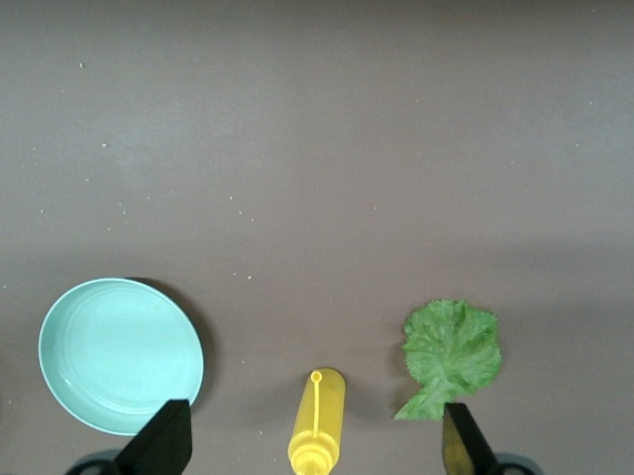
Suppose the yellow squeeze bottle at pixel x=320, y=425 is moved to where the crinkly green lettuce leaf at pixel x=452, y=355 now sits. Which way does it go in the image, left or right?

right

Sideways bump of the crinkly green lettuce leaf at pixel x=452, y=355 with the gripper: leading edge is right or left, camera view?

right

